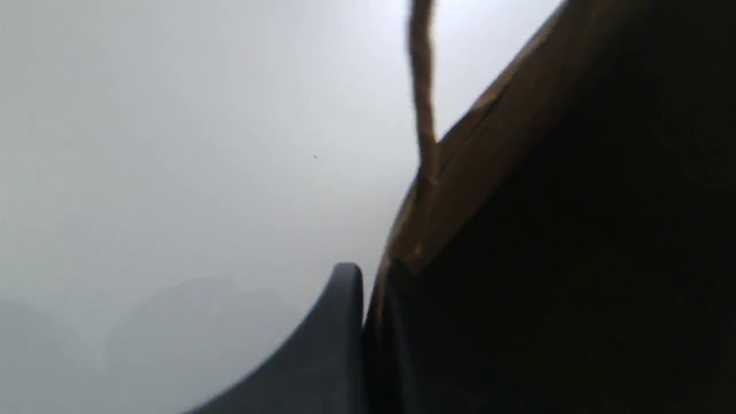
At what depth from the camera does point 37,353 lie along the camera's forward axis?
295mm

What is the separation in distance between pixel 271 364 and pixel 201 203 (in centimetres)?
28.1

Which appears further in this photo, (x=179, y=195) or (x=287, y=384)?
(x=179, y=195)

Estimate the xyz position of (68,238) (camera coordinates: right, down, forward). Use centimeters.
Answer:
(-17.6, 3.7, 31.4)

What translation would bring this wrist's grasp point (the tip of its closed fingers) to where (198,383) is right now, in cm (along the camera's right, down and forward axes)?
(-10.0, 9.4, 19.2)

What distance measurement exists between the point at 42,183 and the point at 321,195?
6.75 inches

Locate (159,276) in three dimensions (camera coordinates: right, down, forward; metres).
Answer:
(-0.125, 0.062, 0.322)

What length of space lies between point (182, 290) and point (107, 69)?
15.4 cm

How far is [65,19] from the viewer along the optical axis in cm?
34.6

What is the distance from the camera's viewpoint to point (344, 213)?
363 mm

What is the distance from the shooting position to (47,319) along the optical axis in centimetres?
30.1

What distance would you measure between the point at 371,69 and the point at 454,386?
0.347 m

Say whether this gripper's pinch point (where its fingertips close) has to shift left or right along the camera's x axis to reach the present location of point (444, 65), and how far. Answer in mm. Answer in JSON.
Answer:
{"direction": "right", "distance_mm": 64}

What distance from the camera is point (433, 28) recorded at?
16.58 inches

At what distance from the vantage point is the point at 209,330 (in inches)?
12.68

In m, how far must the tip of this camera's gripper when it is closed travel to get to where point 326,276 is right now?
0.232

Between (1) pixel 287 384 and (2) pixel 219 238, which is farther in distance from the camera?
(2) pixel 219 238

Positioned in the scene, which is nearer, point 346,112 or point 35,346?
point 35,346

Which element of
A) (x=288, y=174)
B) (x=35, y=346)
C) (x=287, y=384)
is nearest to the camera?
(x=287, y=384)

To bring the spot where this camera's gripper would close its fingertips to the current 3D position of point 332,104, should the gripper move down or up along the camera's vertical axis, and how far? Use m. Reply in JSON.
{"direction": "up", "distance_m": 0.083}

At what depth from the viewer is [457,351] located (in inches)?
3.12

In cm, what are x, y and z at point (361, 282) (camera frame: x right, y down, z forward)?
(0.0, 2.1, 10.4)

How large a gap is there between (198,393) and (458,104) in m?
0.273

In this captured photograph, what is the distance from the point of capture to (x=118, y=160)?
332mm

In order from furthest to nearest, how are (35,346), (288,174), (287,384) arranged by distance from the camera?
(288,174)
(35,346)
(287,384)

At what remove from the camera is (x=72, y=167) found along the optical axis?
324 millimetres

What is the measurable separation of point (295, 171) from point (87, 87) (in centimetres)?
14.4
